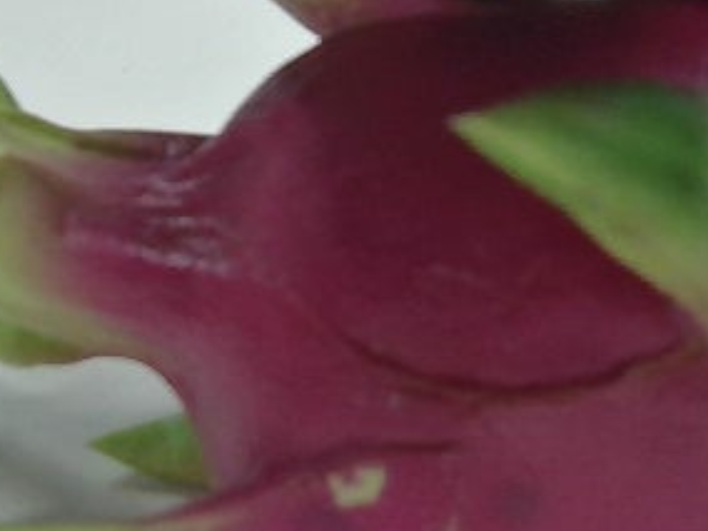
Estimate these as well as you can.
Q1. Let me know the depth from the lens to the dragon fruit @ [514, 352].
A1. Approx. 12.0 cm.

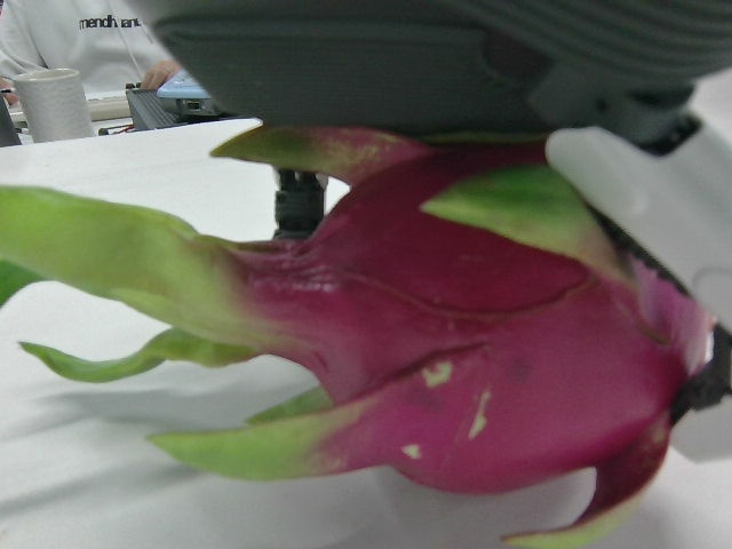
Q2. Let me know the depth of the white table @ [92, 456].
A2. Approx. 17.6 cm.

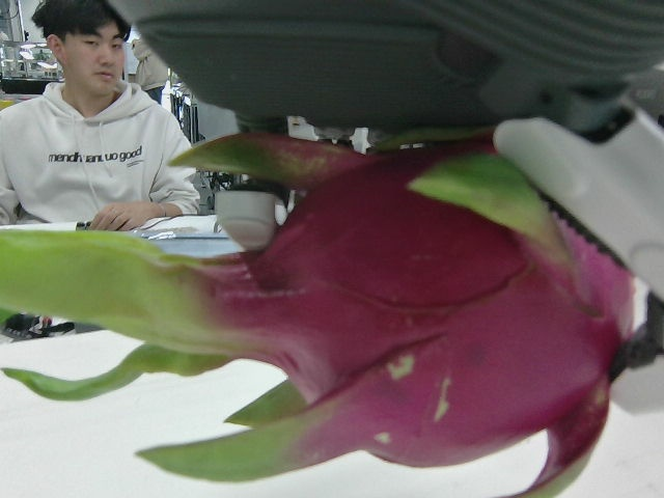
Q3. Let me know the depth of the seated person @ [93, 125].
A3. Approx. 132.4 cm.

